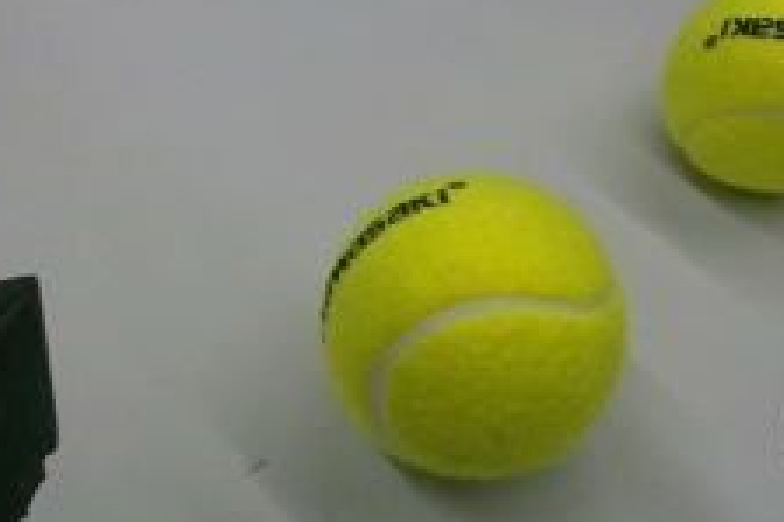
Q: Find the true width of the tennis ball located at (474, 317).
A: The tennis ball located at (474, 317): about 6.0 centimeters.
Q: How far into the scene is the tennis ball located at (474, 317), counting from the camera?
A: Somewhere near 13.9 centimeters.
